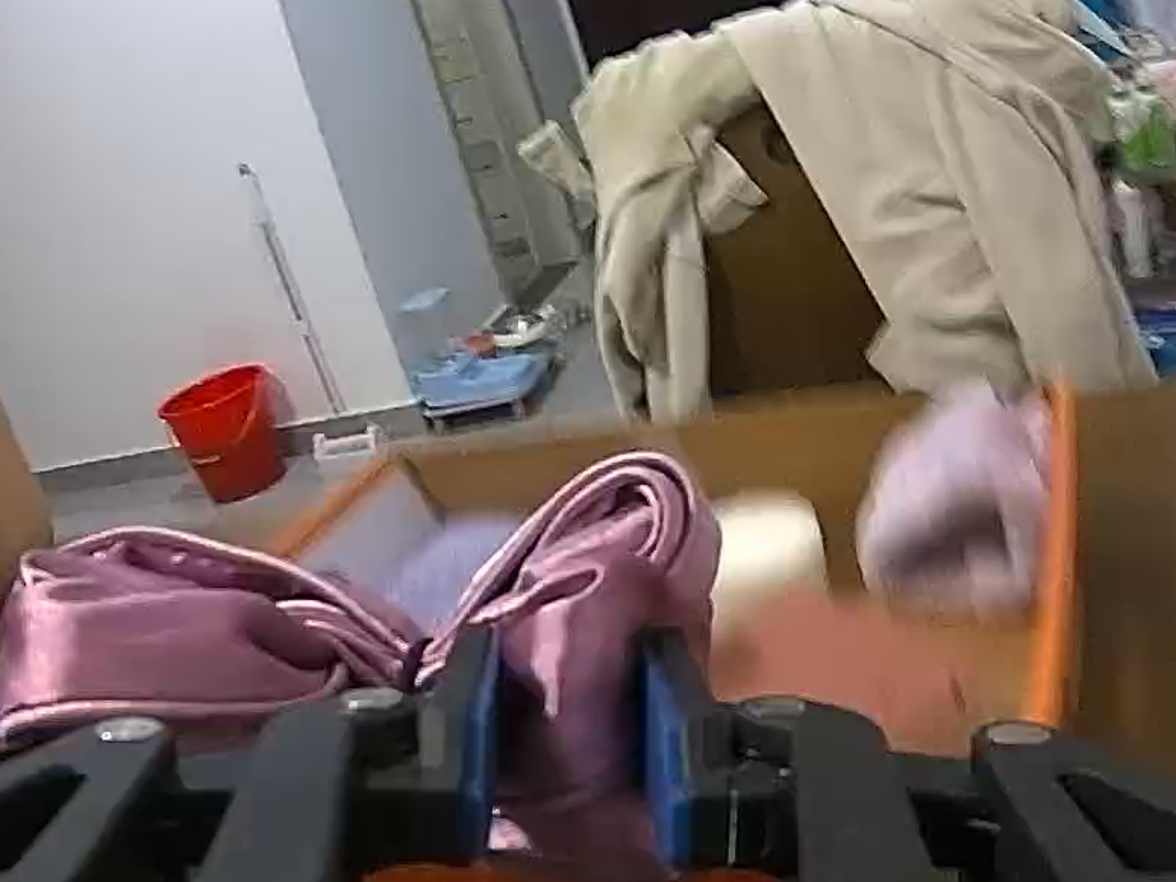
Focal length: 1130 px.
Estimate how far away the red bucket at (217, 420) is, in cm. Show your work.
Actual span ~ 26.7 cm
Edge pixels: (186, 457), (272, 414)
Span in pixels = sqrt((272 - 186)**2 + (457 - 414)**2) = 96 px
Depth = focal length * actual span / span in pixels = 1130 * 26.7 / 96 = 314.3 cm
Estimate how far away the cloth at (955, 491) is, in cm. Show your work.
Actual span ~ 8.2 cm
Edge pixels: (938, 604), (973, 385)
Span in pixels = sqrt((973 - 938)**2 + (604 - 385)**2) = 222 px
Depth = focal length * actual span / span in pixels = 1130 * 8.2 / 222 = 41.7 cm
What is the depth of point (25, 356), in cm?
334.9
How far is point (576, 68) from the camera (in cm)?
473.0
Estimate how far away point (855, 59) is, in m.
1.006
